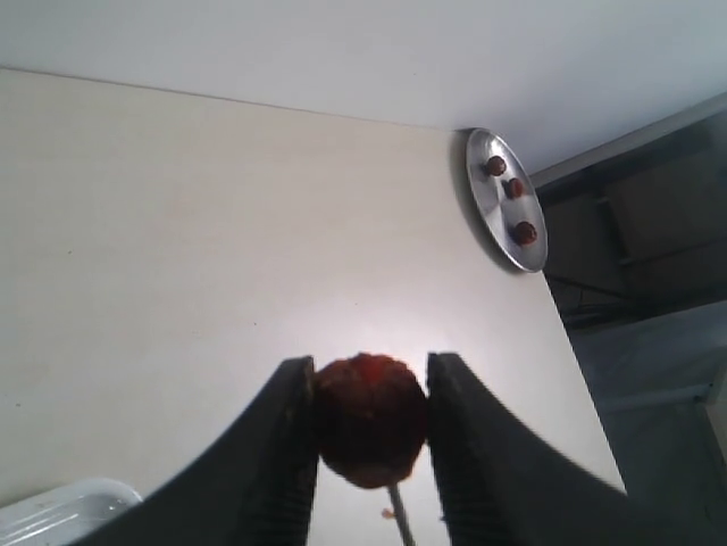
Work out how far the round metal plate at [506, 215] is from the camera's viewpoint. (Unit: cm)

Approx. 76.7 cm

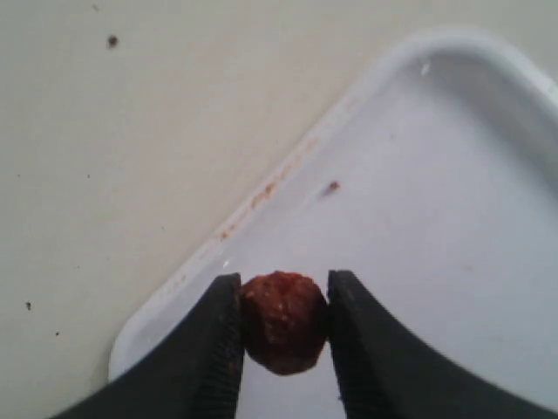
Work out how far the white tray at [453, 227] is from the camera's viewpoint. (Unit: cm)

Approx. 15.7 cm

